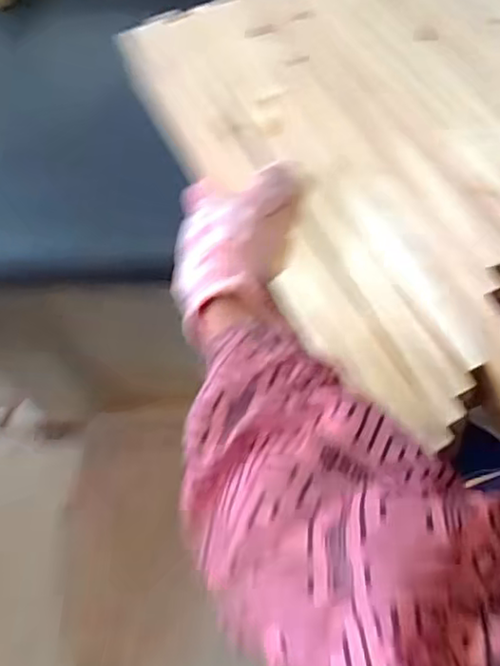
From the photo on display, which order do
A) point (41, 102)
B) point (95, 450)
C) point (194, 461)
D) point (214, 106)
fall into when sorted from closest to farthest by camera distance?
point (194, 461) < point (214, 106) < point (41, 102) < point (95, 450)

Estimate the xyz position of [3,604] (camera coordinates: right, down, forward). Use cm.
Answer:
(-50.1, 56.2, 151.6)

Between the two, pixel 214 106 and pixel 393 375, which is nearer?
pixel 393 375

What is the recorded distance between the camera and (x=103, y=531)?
4.308 feet

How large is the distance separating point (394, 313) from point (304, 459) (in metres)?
0.151

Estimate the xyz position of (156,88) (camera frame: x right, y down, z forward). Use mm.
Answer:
(-82, -225, 599)

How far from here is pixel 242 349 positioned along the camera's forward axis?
38.1 cm

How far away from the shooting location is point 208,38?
0.626 m

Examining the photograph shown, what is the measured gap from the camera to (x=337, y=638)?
234 mm

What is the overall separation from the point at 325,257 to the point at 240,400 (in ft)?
0.484

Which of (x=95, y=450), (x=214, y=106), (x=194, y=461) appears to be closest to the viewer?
(x=194, y=461)

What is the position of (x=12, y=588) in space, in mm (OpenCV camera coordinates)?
(-488, 536, 1533)

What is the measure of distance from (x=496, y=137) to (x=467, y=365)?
216 mm

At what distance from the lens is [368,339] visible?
1.362 ft

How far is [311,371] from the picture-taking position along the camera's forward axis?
0.358 meters

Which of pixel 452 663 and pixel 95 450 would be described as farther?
pixel 95 450

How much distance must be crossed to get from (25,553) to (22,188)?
890mm

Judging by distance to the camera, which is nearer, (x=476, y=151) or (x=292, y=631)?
(x=292, y=631)

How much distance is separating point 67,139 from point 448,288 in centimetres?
78.8

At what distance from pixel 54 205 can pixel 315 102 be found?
0.653 m

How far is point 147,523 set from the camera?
52.34 inches

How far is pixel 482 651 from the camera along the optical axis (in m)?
0.221

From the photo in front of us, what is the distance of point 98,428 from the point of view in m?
1.332
